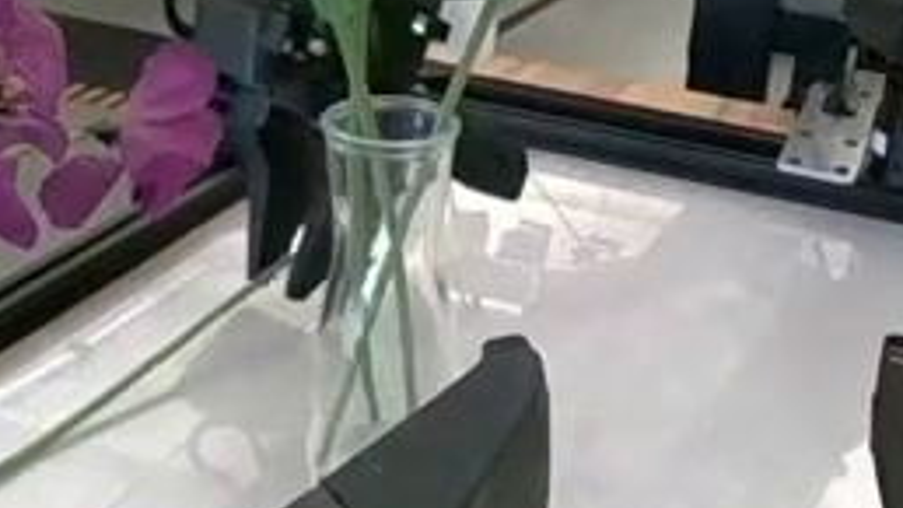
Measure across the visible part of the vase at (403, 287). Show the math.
True size ≈ 4.4 cm
Opposite edges: (328, 285), (451, 289)
Size in the image = √((451 − 328)² + (289 − 285)²) = 123 px
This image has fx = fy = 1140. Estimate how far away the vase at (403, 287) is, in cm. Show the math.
Depth = focal length × true size / size in the image = 1140 × 4.4 / 123 = 40.8 cm
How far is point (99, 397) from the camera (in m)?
0.46
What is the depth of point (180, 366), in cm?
49.0
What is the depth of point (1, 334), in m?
0.49
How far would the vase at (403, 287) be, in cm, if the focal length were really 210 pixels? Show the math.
Depth = focal length × true size / size in the image = 210 × 4.4 / 123 = 7.5 cm
